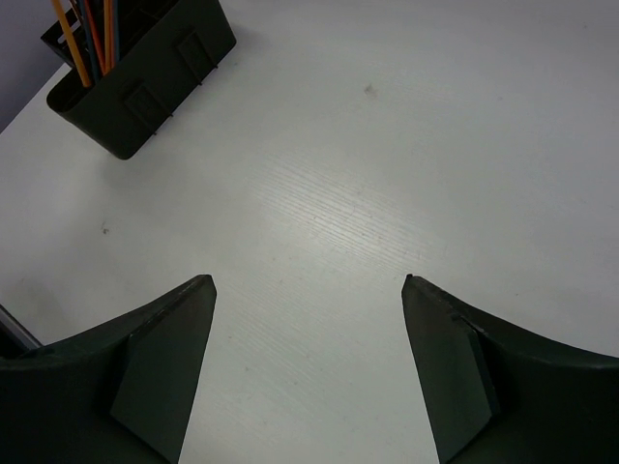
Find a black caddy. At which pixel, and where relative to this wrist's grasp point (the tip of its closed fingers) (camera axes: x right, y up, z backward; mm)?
(145, 72), offset (-187, 204, -290)

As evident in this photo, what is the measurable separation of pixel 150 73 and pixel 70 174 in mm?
179

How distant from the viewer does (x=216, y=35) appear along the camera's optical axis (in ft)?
1.60

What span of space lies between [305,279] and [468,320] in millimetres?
284

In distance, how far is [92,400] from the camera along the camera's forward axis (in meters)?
0.07

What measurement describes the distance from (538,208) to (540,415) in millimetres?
344

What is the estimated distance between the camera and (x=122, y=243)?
1.442 feet

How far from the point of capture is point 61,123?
54.3cm

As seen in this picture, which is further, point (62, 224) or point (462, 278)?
point (62, 224)

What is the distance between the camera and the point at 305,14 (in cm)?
51.6

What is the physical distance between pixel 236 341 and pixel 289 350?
54mm

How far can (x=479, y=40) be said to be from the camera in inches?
17.19

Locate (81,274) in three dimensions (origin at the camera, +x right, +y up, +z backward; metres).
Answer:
(-0.259, -0.050, -0.436)

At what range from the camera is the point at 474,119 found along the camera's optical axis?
399 millimetres

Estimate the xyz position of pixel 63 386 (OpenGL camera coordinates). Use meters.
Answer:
(-0.039, -0.025, -0.060)

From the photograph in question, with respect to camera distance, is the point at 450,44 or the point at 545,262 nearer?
the point at 545,262

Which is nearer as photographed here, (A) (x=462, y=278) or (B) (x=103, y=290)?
(A) (x=462, y=278)

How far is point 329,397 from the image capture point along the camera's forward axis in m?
0.33
